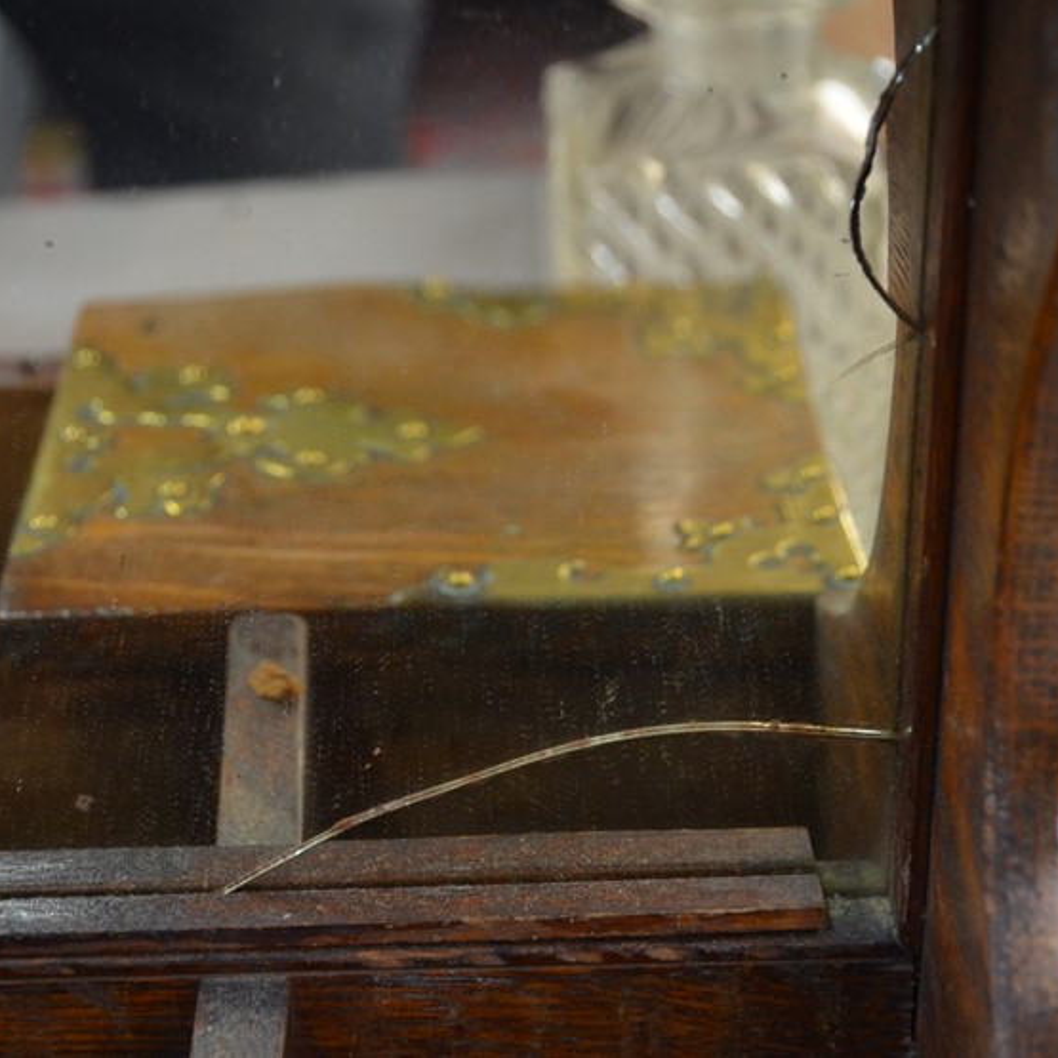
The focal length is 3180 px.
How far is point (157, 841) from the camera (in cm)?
41.9
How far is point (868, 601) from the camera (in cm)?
41.4
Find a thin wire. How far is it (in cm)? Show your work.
Position in the image: (549, 753)
Edges: (218, 891), (887, 731)
Size in pixels = sqrt((887 - 218)**2 + (891 - 731)**2) = 688 px
Physical size ~ 9.0 cm
Depth = focal length * physical size / size in pixels = 3180 * 9.0 / 688 = 41.6 cm
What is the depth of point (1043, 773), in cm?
38.0
